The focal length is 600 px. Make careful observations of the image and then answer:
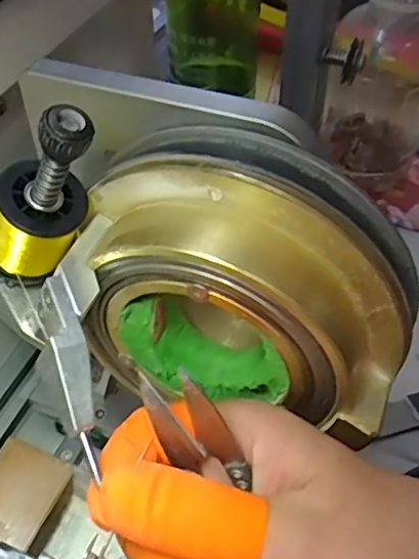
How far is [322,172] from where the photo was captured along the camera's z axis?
17.6 centimetres

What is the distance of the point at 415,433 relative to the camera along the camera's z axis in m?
0.335

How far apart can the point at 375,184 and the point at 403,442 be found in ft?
0.665

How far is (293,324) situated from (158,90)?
0.085m

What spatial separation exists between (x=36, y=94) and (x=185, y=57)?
263 mm

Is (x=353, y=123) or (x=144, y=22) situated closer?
(x=144, y=22)

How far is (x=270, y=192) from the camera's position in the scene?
0.165 meters

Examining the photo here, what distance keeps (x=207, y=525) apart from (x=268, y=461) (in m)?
0.026

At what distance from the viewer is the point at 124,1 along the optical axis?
0.396m

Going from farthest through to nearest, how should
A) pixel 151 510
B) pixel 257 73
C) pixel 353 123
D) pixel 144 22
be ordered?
pixel 257 73, pixel 353 123, pixel 144 22, pixel 151 510

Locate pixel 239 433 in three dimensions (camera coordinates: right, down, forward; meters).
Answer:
(0.009, 0.045, 0.178)

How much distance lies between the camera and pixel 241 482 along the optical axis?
17.4 centimetres

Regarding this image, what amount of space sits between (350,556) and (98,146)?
0.488 feet

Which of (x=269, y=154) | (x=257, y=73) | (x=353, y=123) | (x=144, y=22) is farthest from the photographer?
(x=257, y=73)

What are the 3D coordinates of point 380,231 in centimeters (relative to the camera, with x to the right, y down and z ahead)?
(5.1, -1.4, 18.2)

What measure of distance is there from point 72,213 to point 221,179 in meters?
0.049

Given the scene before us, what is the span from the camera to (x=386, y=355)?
19.4 cm

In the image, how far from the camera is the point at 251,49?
491 millimetres

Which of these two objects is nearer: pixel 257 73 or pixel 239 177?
pixel 239 177

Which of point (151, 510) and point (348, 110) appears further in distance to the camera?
point (348, 110)

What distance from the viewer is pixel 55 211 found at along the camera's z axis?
181 mm

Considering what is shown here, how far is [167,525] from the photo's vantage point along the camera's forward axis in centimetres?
15.5

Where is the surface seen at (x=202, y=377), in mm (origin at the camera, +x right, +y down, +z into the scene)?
(-3, 35, 217)
